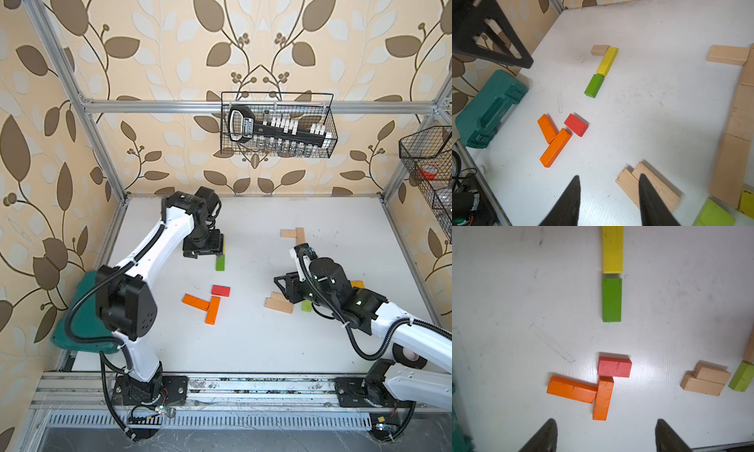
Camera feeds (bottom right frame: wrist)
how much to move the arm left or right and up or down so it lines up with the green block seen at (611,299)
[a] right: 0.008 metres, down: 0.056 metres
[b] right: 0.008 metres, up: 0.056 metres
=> b
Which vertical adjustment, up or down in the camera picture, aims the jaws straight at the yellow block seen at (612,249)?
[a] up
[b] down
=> a
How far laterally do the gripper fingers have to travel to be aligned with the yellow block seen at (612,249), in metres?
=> right: 0.009 metres
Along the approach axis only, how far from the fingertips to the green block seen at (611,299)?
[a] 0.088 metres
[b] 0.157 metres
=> b
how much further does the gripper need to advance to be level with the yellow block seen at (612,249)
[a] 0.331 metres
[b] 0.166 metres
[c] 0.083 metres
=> b
